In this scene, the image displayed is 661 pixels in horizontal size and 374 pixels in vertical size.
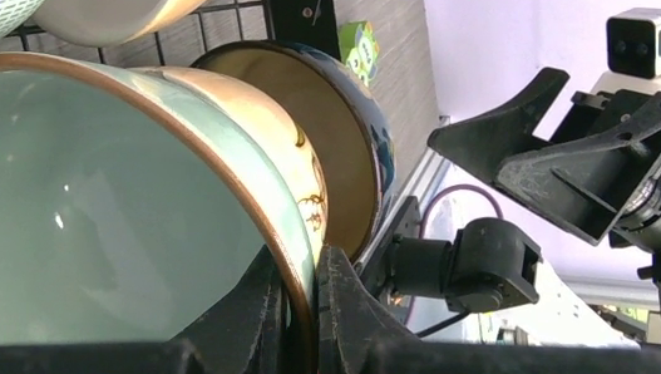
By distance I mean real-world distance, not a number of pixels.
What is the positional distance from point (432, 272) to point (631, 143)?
27.2 cm

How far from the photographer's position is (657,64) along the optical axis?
36.5 cm

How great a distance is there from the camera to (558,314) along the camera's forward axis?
1.775ft

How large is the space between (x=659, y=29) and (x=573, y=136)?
0.085m

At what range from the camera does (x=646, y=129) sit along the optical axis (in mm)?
317

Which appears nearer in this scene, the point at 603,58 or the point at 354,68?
the point at 354,68

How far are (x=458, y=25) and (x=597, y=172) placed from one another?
457 millimetres

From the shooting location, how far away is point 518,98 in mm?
408

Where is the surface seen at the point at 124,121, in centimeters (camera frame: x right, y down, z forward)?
(-5.9, -1.9, 15.3)

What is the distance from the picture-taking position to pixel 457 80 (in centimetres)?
77.4

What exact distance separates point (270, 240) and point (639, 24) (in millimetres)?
357

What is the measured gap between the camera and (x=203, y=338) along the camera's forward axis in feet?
0.260

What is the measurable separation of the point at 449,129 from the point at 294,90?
190mm

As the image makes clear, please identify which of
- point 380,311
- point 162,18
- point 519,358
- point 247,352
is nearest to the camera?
point 519,358

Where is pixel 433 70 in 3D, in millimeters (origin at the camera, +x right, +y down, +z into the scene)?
(141, -160, 754)

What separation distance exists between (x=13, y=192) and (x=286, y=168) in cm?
8.7

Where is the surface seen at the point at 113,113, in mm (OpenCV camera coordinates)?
(-61, -21, 150)

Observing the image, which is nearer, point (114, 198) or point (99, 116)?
point (99, 116)

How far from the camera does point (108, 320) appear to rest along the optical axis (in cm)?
17.6

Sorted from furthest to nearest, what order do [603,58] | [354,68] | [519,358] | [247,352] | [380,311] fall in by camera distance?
[603,58], [354,68], [380,311], [247,352], [519,358]

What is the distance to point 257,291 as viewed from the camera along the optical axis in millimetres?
101

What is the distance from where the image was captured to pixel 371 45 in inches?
20.13
